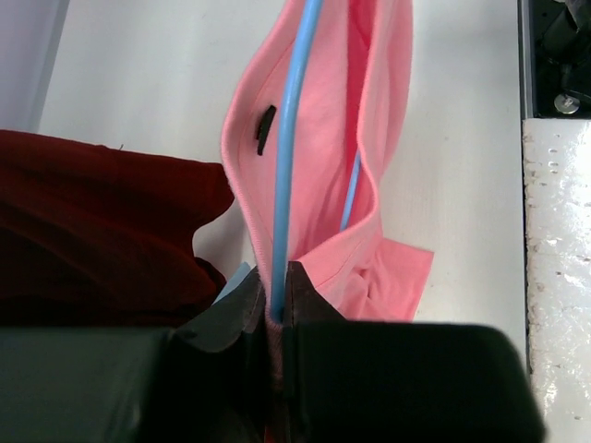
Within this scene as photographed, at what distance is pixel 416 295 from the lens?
43.4 centimetres

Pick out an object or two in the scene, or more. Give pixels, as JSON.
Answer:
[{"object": "t-shirt", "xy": [323, 120]}, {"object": "hanger", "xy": [291, 138]}]

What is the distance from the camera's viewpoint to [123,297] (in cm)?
37.1

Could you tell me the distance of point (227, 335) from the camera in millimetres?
74

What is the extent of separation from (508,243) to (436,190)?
0.106 m

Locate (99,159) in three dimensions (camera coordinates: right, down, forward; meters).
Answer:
(-0.131, -0.046, 0.244)

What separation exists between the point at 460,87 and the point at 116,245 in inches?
18.23

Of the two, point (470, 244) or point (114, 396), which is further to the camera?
point (470, 244)

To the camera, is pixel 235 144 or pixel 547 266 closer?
pixel 235 144

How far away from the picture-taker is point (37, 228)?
0.236 m

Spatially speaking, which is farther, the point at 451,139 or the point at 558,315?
the point at 451,139

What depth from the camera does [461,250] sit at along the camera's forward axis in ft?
1.453

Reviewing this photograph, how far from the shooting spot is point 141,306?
1.310ft

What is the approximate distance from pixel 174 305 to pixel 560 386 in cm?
44.2

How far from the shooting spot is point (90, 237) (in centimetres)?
26.3

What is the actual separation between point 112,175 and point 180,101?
0.318 meters

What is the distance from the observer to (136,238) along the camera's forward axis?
29.5 cm

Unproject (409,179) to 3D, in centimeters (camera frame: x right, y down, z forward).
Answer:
(15.3, -6.2, 46.7)
